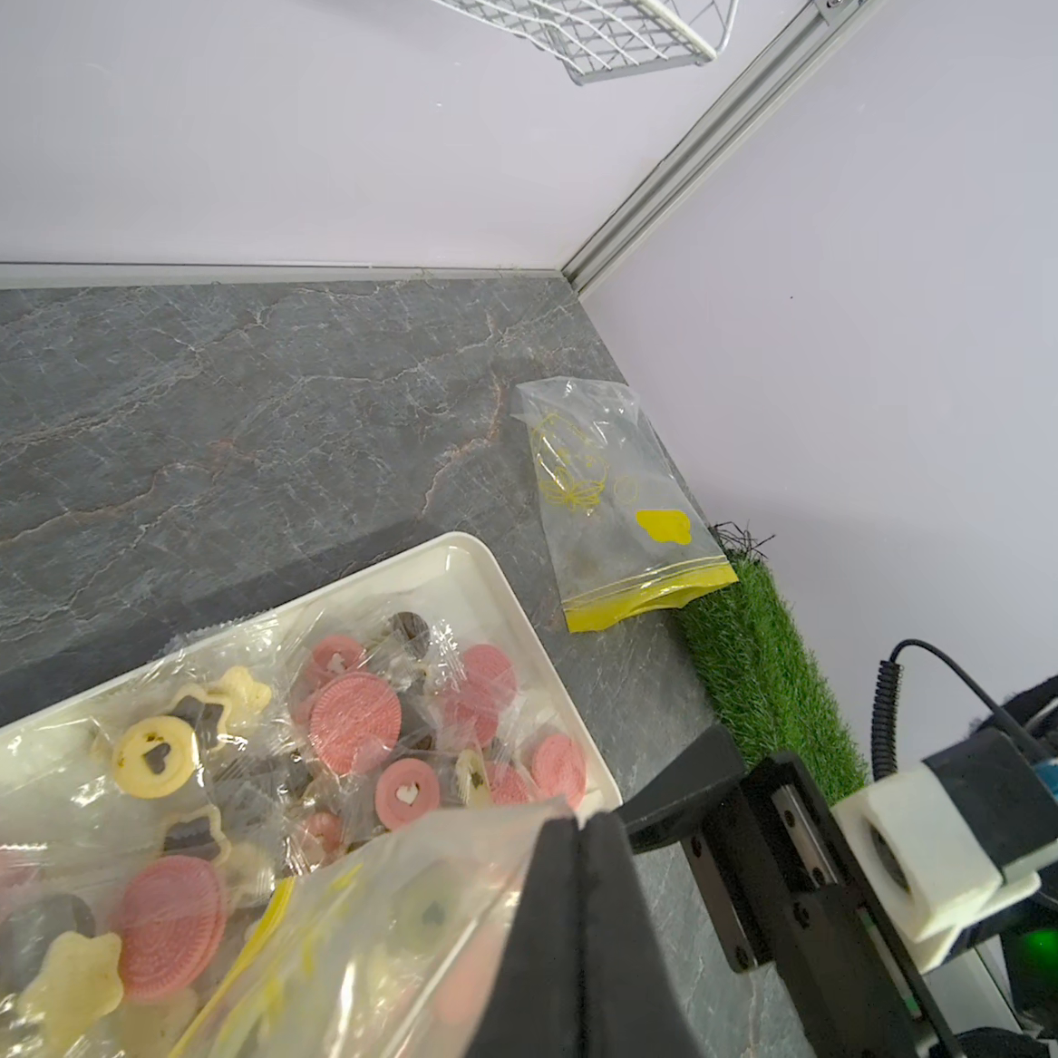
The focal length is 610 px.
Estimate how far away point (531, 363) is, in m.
0.61
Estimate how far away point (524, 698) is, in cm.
40.8
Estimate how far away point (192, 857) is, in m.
0.25
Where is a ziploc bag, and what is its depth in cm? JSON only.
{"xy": [635, 549], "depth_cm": 49.5}
